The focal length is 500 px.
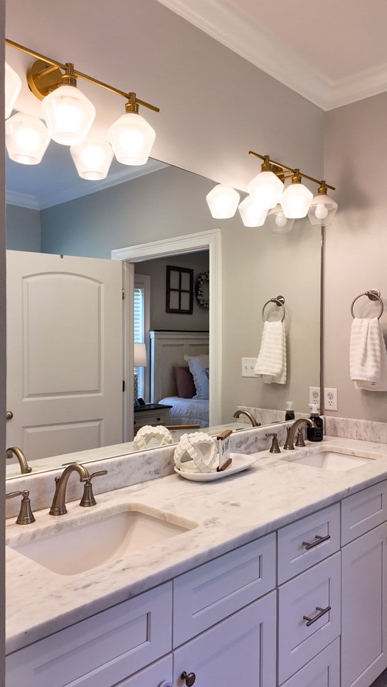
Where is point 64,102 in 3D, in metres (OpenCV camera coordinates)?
(-0.36, -0.67, 1.38)

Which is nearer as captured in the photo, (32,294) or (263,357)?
(32,294)

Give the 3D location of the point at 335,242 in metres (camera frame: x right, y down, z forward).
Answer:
(0.73, -0.52, 2.56)

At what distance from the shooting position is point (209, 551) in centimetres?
115

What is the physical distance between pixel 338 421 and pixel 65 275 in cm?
161

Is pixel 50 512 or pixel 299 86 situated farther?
pixel 299 86

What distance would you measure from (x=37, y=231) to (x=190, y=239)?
0.76 meters

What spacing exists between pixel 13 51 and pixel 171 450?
1332mm

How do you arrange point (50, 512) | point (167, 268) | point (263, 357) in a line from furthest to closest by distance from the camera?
point (263, 357) → point (167, 268) → point (50, 512)

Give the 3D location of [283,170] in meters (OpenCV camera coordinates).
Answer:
(0.41, -0.80, 2.31)

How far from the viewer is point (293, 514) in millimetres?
1409

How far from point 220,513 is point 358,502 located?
2.11 feet

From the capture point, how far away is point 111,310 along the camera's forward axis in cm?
170

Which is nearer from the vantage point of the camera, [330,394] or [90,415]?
[90,415]

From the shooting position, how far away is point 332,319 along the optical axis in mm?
2564

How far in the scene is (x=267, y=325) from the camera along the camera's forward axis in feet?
7.82

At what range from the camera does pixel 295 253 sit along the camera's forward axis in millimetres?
2502

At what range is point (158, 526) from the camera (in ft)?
4.65

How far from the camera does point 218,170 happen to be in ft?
6.80

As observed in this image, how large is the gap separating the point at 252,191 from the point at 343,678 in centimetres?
188

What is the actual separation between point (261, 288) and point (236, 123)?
0.73 meters

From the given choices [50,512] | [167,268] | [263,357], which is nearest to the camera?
[50,512]

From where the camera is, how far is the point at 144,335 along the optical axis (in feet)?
5.88
